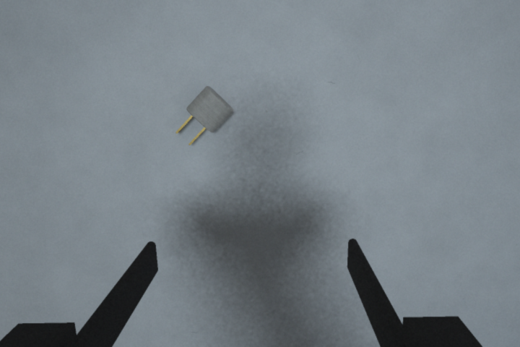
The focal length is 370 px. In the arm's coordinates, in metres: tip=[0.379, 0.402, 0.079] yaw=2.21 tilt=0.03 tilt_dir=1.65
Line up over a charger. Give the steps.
Charger: pixel (208, 110)
Where the gripper would land: (256, 169)
Error right in the picture ~ -0.033 m
Error up in the picture ~ 0.048 m
Picture right, in the arm's axes = (cos(yaw), sin(yaw)) = (cos(2.21), sin(2.21)) = (-0.597, 0.803)
Picture up, in the arm's axes = (-sin(yaw), cos(yaw)) = (-0.803, -0.597)
Move = error right * picture right + error up * picture up = -0.033 * (-0.597, 0.803) + 0.048 * (-0.803, -0.597) = (-0.019, -0.055) m
Goal = tip + move = (0.379, 0.402) + (-0.019, -0.055) = (0.360, 0.347) m
Distance to move = sqrt((-0.019)**2 + (-0.055)**2) = 0.058 m
Already lined up (within 0.02 m)? 0.058 >= 0.02, so no
